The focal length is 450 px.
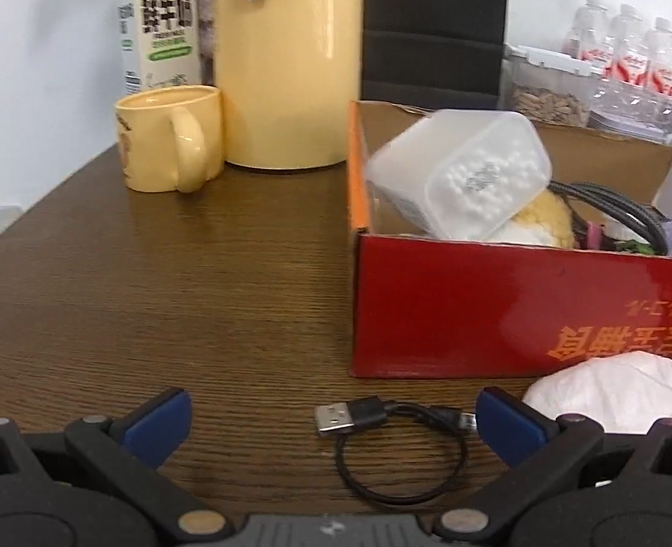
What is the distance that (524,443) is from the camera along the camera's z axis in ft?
0.33

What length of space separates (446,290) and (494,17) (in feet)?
1.38

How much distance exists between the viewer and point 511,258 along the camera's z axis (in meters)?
0.15

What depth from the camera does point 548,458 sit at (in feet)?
0.25

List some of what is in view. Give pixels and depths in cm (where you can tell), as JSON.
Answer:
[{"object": "coiled black USB cable", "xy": [398, 456]}, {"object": "crumpled white cloth", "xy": [650, 407], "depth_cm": 14.7}]

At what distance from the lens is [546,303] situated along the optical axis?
0.16 m

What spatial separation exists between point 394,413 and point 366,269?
0.202ft

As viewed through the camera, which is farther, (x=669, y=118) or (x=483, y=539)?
(x=669, y=118)

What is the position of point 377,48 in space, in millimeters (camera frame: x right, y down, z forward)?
(47, -257, 467)

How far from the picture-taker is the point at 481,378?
19.1 centimetres

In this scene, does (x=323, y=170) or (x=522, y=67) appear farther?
(x=522, y=67)

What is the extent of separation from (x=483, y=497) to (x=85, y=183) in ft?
1.43

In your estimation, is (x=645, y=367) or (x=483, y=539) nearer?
(x=483, y=539)

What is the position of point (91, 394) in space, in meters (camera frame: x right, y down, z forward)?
(-0.111, 0.054, 0.177)

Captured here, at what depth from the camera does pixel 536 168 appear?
7.29 inches

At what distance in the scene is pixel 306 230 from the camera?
0.996 ft

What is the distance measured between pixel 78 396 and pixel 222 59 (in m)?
0.31

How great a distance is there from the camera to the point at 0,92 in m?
0.59
